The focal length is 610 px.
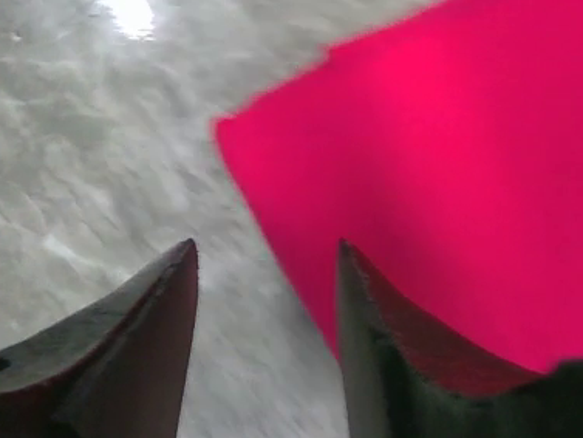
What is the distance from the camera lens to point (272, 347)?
0.712 feet

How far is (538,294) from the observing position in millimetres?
186

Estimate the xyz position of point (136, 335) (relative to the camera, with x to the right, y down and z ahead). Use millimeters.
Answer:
(-24, 18, 93)

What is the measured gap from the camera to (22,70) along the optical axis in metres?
0.184

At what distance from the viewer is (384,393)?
7.6cm

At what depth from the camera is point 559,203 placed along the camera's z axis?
17.5cm

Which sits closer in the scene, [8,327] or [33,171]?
[33,171]

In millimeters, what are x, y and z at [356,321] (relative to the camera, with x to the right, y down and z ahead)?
(11, 17, 104)

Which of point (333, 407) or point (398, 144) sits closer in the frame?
point (398, 144)

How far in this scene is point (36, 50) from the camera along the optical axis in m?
0.181

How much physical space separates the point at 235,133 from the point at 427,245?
0.067m

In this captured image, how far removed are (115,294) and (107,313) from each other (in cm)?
1.0

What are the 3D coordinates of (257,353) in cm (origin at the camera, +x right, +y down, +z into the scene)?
(-1.2, 4.7, 21.8)

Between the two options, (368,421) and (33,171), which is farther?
(33,171)

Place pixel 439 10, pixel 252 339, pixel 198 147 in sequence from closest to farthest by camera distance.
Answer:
pixel 439 10 < pixel 198 147 < pixel 252 339

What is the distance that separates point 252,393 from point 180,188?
8.2 centimetres

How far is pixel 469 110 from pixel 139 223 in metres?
0.110

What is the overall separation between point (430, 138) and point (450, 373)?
0.347ft

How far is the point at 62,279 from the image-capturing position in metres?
0.209

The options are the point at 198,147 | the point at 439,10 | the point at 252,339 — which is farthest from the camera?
the point at 252,339

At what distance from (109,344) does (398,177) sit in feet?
0.356

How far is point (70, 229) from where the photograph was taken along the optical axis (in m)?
0.203

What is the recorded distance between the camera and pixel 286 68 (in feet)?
0.596
